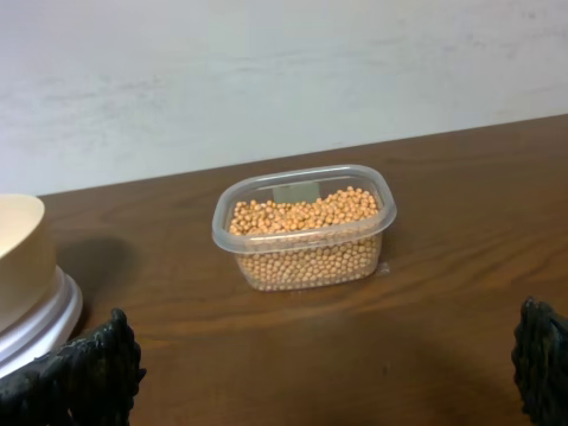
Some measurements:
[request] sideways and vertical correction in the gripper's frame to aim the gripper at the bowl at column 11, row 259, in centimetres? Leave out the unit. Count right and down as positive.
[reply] -22.0, 7.4
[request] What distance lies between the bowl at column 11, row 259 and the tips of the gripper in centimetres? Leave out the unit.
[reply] 28.2
